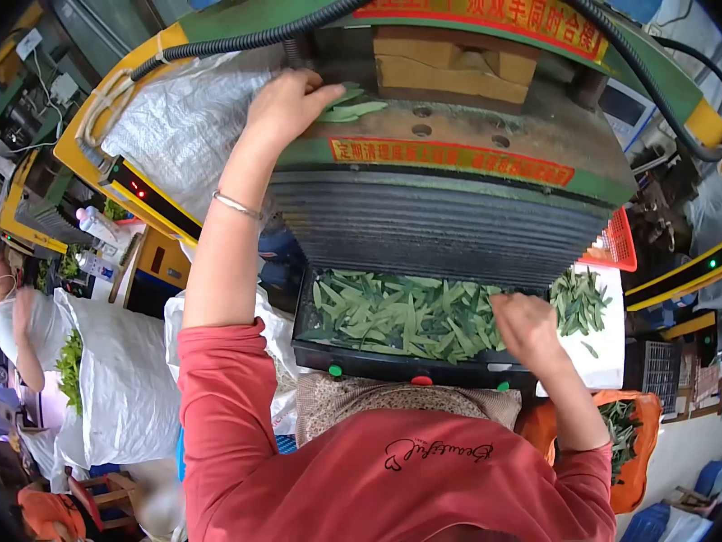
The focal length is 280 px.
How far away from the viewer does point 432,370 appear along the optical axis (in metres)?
0.468

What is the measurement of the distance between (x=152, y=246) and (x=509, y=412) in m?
1.283

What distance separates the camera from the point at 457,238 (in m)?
0.379

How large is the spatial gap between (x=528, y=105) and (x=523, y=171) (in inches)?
4.06

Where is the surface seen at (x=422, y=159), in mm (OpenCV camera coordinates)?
(66, -120, 278)

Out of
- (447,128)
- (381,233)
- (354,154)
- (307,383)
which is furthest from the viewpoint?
(307,383)

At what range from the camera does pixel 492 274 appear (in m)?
0.459

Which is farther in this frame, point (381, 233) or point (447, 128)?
point (381, 233)

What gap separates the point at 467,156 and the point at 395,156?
78mm

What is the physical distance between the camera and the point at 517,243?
0.360 meters

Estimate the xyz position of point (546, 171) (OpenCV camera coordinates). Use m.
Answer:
(0.206, -0.111, 0.245)

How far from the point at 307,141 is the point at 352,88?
0.091 meters

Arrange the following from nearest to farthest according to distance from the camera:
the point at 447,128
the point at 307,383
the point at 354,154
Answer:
the point at 447,128, the point at 354,154, the point at 307,383

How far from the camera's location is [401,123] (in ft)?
0.854

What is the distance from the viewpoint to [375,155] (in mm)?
287

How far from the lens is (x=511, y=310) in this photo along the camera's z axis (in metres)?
0.281

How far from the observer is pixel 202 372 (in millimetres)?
198

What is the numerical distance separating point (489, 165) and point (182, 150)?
14.16 inches

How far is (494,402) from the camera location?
447mm

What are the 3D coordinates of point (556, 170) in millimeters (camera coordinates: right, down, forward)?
(218, -113, 239)

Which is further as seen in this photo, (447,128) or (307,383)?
(307,383)

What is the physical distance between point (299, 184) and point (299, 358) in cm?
44.5

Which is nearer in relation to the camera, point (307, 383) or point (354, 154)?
point (354, 154)
